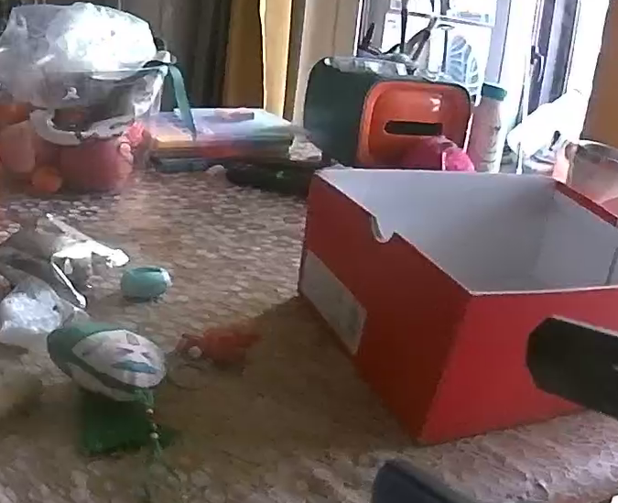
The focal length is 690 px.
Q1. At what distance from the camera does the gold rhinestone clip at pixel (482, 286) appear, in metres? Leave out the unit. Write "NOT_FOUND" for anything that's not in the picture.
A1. NOT_FOUND

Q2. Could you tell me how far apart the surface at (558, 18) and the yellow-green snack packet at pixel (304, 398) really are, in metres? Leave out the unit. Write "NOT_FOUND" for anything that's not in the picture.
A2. NOT_FOUND

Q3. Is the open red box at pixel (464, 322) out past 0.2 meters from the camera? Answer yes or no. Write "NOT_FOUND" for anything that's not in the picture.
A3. yes

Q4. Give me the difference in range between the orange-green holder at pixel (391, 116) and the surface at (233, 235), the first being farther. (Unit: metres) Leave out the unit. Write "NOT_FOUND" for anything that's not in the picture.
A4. 0.178

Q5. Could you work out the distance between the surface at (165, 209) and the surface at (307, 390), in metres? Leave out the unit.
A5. 0.328

